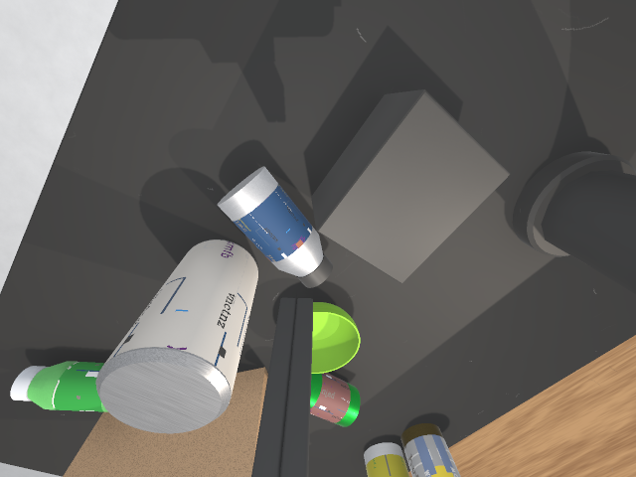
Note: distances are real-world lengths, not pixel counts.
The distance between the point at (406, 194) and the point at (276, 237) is 90 mm.
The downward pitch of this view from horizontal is 63°.
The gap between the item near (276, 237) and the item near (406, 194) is 11 mm.
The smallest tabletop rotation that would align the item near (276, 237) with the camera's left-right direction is 55°.
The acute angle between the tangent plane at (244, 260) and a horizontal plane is 90°.
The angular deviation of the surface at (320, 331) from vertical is 90°.
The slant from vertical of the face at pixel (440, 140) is 90°.
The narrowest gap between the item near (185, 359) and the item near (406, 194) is 74 mm.
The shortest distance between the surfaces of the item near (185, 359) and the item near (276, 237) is 19 mm.
